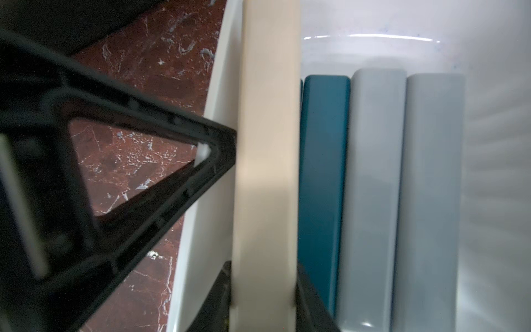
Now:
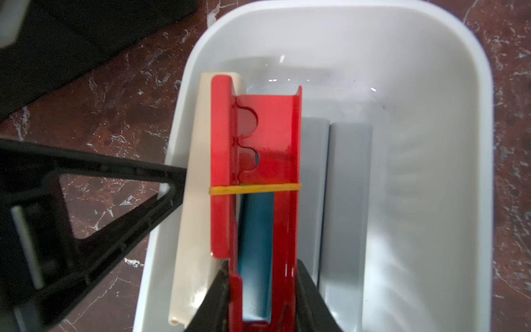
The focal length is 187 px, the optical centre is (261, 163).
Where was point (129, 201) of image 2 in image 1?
[146, 185]
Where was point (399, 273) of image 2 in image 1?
[481, 285]
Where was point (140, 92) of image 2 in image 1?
[161, 62]
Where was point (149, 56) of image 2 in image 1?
[172, 21]
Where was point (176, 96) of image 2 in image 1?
[202, 66]
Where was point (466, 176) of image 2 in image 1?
out of view
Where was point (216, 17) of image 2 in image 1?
out of view
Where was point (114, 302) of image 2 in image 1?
[128, 296]
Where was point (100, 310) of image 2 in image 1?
[113, 304]
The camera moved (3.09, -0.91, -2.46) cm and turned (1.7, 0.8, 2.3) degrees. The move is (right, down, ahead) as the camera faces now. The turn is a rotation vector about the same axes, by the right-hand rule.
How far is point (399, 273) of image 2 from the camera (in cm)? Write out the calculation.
Same point in image 1: (481, 285)
Lens distortion: small, but non-square pixels can throw off triangulation
Depth ≈ 13.3 cm
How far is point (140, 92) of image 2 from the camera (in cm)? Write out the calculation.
Same point in image 1: (161, 62)
Lens distortion: small, but non-square pixels can throw off triangulation
Depth ≈ 20.8 cm
